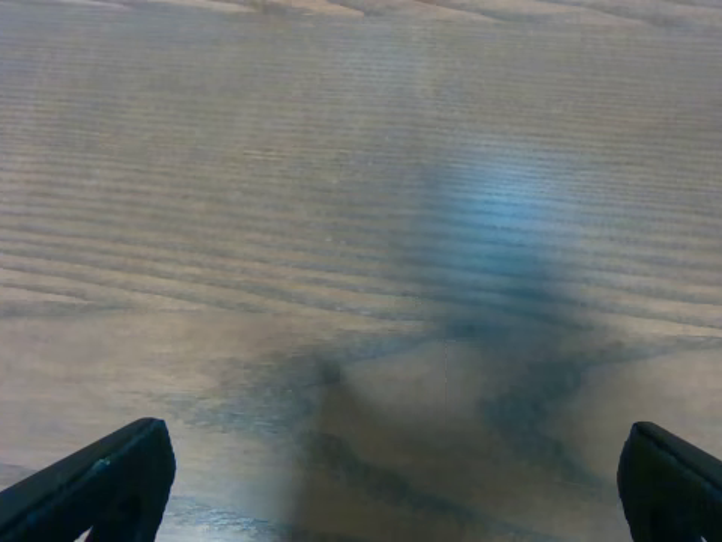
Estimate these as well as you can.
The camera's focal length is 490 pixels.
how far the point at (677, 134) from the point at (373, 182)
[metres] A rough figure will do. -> I get 0.15 metres.
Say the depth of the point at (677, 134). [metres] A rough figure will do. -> Depth: 0.23 metres.
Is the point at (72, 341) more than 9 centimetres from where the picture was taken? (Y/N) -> Y
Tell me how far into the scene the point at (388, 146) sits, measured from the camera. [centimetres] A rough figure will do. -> 23 centimetres from the camera.
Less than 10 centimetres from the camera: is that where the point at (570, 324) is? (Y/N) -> N
